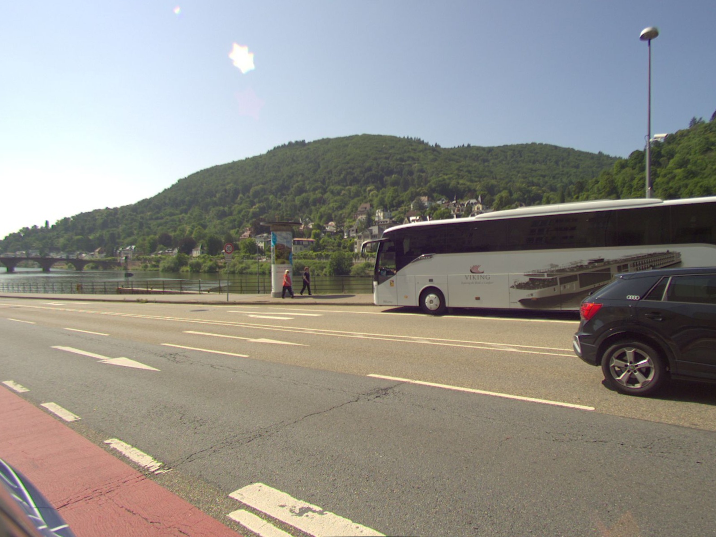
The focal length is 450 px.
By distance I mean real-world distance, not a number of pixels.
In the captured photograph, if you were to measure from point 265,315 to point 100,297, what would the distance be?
26.0 metres

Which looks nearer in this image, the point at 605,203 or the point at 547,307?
the point at 605,203

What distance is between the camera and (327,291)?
27.4 m

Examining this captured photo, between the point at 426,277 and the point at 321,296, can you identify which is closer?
the point at 426,277

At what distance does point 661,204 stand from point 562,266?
317 centimetres

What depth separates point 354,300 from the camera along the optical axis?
23.4 meters

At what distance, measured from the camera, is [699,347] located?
15.7 feet

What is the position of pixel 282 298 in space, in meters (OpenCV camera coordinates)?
(-4.23, 1.64, 25.26)

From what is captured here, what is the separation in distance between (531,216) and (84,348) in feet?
42.6

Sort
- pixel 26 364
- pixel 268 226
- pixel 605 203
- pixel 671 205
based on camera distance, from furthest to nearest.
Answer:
pixel 268 226 > pixel 605 203 > pixel 671 205 > pixel 26 364

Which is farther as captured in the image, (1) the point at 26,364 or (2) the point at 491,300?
(2) the point at 491,300

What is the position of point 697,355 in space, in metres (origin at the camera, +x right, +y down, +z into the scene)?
(3.83, 0.96, 4.87)

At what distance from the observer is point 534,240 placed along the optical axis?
1443 centimetres

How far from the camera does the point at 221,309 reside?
23.1 metres

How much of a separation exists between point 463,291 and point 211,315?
34.7ft

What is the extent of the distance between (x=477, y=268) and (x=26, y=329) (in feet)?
48.8

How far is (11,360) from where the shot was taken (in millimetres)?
8789

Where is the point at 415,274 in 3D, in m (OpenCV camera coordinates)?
(2.22, 0.23, 16.98)

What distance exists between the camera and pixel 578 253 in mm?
13669

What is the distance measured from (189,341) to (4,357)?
3.45m

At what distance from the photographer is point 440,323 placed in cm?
1405

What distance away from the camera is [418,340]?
1029cm

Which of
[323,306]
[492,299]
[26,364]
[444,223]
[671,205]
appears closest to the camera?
[26,364]
